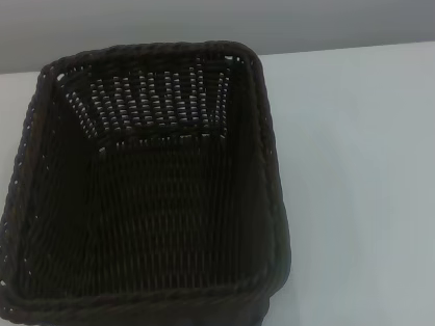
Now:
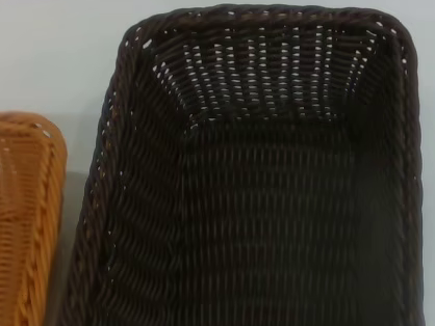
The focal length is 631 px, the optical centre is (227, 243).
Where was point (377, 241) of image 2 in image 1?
[248, 184]
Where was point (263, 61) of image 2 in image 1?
[152, 88]
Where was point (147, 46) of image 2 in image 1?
[60, 78]
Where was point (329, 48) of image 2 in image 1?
[200, 73]
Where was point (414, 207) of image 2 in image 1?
[268, 145]
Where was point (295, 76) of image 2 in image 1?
[178, 99]
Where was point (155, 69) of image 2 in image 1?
[67, 96]
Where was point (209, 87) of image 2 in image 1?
[112, 114]
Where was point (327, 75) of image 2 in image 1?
[202, 96]
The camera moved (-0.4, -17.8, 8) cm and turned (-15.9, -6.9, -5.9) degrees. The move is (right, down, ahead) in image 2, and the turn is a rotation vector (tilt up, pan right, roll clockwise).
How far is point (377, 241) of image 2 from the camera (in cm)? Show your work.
In image 1: (248, 184)
Lens distortion: small
With the camera's turn undone = (248, 184) rotated by (15.9, 6.9, 5.9) degrees = (345, 3)
Parallax in y = 3 - 241 = -238 px
Pixels from centre = 3 - 243 = -240 px
Depth = (focal length · move down - pixels from centre · move ahead) / parallax = (631 · (-17.8) - (-240) · 8) / (-238) = (-11231.8 - (-1920)) / (-238) = -9311.8 / (-238) = 39.1 cm
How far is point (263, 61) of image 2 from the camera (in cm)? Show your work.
In image 1: (152, 88)
Lens distortion: small
With the camera's turn undone = (152, 88) rotated by (15.9, 6.9, 5.9) degrees = (252, -119)
Parallax in y = -119 - 61 = -180 px
Pixels from centre = -119 - 243 = -362 px
Depth = (focal length · move down - pixels from centre · move ahead) / parallax = (631 · (-17.8) - (-362) · 8) / (-180) = (-11231.8 - (-2896)) / (-180) = -8335.8 / (-180) = 46.3 cm
